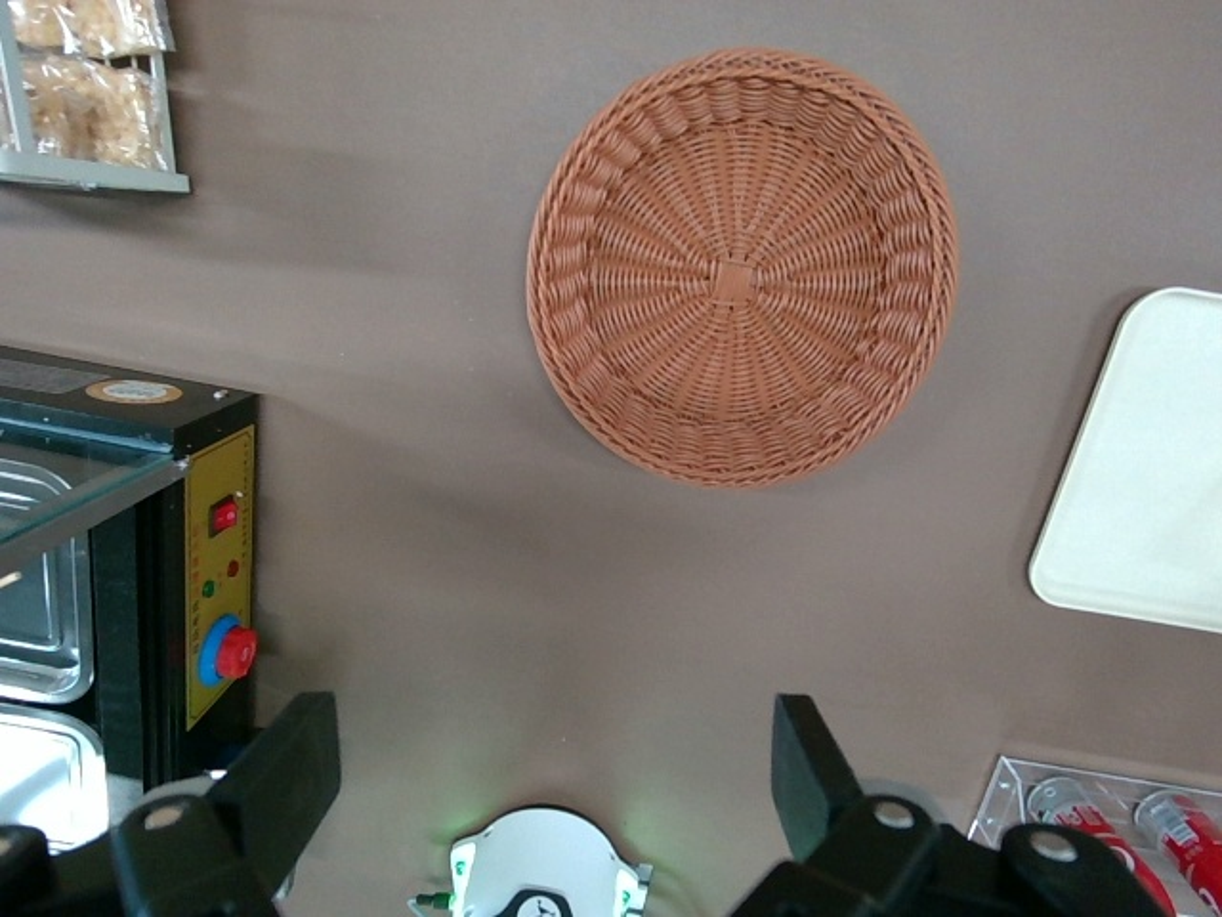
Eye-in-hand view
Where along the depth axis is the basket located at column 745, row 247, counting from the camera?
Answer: 539 millimeters
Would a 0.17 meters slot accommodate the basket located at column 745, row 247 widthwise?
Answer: No
